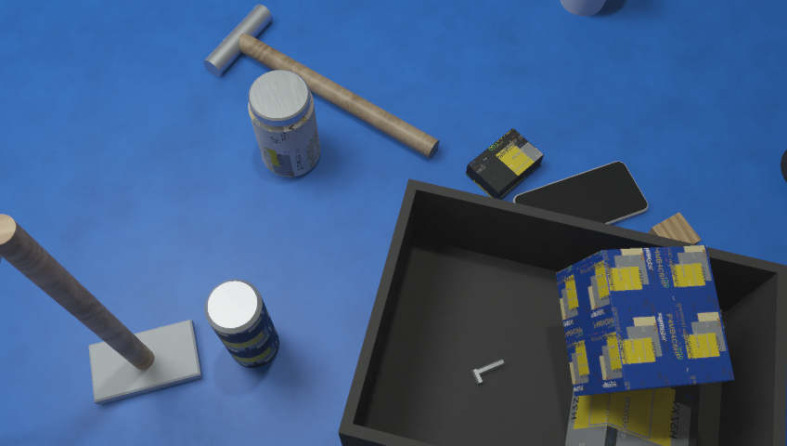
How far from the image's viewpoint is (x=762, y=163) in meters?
0.897

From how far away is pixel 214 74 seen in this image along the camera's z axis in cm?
94.0

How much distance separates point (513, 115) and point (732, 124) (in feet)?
0.907

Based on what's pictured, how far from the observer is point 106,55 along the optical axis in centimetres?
95.2

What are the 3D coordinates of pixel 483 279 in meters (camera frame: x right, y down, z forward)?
(0.102, 0.063, 0.823)

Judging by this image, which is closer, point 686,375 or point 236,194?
point 686,375

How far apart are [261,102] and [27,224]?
32.0 cm

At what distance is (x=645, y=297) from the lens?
61.4cm

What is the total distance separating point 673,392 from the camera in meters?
0.701

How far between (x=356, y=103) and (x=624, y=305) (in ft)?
1.412

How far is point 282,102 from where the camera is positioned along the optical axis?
0.776 metres

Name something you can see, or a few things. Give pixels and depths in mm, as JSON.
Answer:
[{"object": "phone", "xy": [591, 195], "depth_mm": 865}, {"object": "hex key", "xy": [486, 369], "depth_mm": 772}]

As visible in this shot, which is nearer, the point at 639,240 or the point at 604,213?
the point at 639,240

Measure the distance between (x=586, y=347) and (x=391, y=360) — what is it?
22.0cm

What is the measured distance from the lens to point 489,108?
0.926m

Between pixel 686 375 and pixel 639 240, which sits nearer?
pixel 686 375

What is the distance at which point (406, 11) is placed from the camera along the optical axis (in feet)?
3.252

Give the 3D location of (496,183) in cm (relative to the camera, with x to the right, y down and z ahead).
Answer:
(12.0, -4.6, 85.1)
